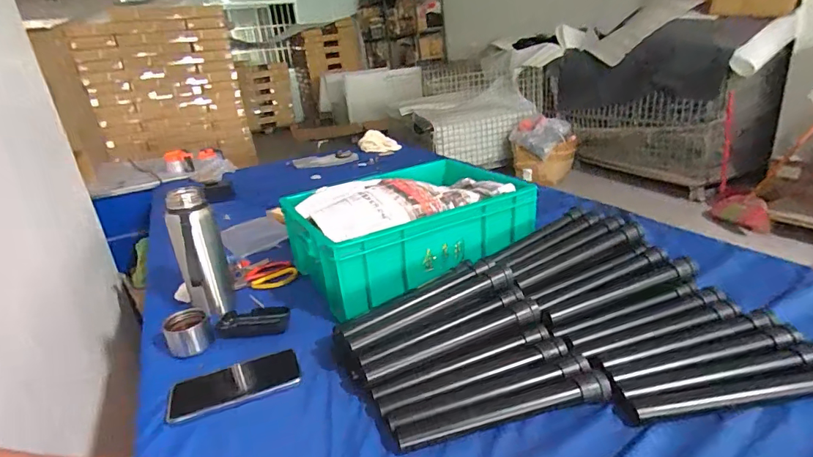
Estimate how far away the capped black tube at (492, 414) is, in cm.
49.3
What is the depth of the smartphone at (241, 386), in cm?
60.0
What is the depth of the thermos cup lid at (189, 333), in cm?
67.3
